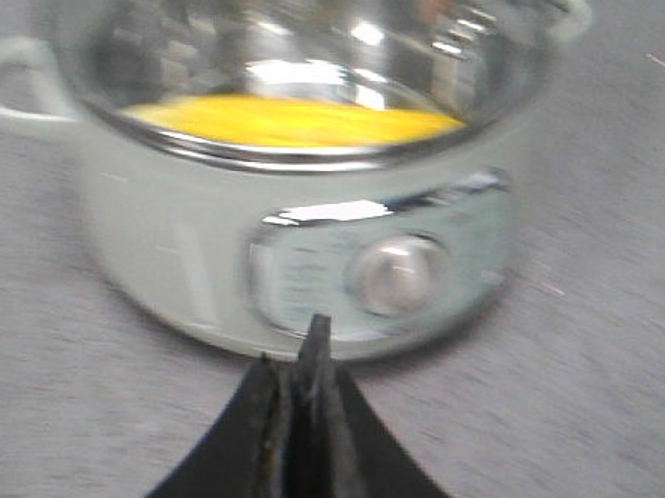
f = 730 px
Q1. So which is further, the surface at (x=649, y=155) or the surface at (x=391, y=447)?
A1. surface at (x=649, y=155)

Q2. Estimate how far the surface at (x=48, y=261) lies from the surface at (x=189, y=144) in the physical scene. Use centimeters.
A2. 18.8

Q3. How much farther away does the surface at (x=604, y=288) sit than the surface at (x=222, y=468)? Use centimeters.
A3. 32.9

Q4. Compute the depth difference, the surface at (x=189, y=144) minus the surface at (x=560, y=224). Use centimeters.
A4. -17.7

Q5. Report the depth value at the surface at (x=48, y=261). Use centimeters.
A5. 41.9

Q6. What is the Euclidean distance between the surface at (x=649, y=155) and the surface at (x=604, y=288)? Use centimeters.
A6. 13.6

